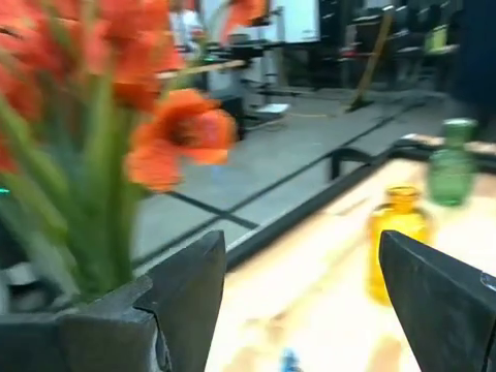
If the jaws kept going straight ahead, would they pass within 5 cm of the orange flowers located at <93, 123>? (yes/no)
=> no
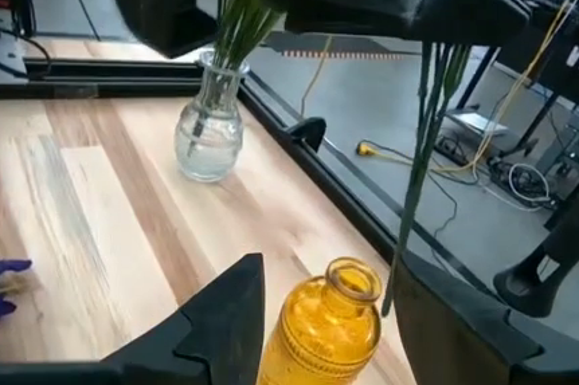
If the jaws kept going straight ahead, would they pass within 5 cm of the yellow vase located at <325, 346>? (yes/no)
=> no
